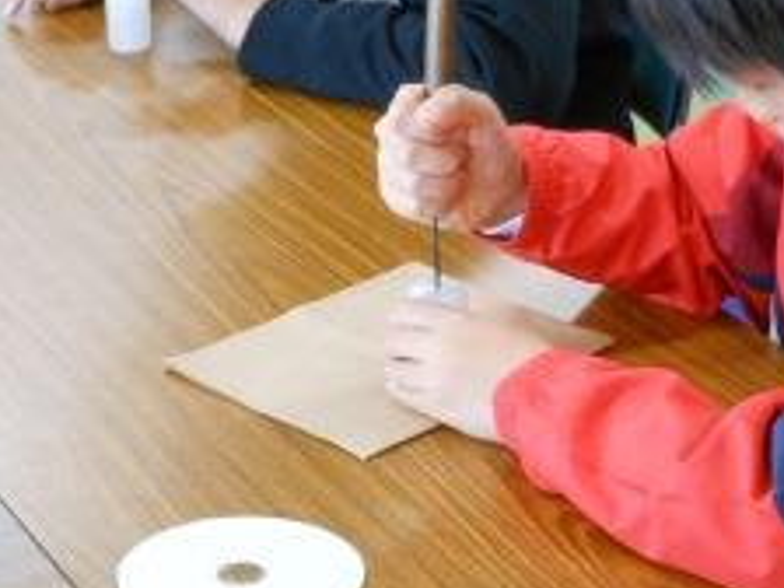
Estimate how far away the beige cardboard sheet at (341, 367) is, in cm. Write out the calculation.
Opposite edges: (168, 364), (610, 339)
Actual span ≈ 24.8 cm
Apparent span = √((610 - 168)² + (364 - 339)²) = 443 px
Focal length ≈ 2230 px
Distance = focal length × actual span / apparent span = 2230 × 24.8 / 443 = 124.8 cm
